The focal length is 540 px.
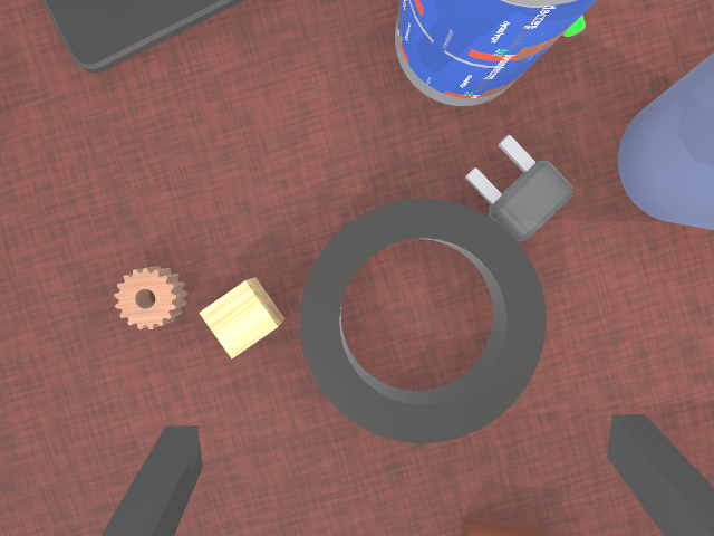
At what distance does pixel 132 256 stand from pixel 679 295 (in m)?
0.27

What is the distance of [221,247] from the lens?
0.27 m

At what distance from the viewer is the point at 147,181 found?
0.27 m

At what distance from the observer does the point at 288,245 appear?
26.9 cm

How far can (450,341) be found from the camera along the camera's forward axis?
0.27 metres

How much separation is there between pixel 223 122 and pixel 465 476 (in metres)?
0.21

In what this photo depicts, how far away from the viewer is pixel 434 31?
198 mm

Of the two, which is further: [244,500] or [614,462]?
[244,500]

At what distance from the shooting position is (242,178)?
0.877ft

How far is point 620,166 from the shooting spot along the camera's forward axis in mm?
265

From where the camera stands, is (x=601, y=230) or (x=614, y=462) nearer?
(x=614, y=462)

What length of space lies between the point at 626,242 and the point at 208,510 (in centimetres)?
24.9

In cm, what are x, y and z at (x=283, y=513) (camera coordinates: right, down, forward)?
(-3.7, 12.4, 27.5)

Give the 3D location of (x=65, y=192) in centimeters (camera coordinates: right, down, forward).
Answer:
(-14.3, -3.7, 26.7)

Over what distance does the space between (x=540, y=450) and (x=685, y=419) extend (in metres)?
0.07

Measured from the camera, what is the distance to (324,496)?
275 millimetres

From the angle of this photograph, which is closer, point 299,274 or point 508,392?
point 508,392
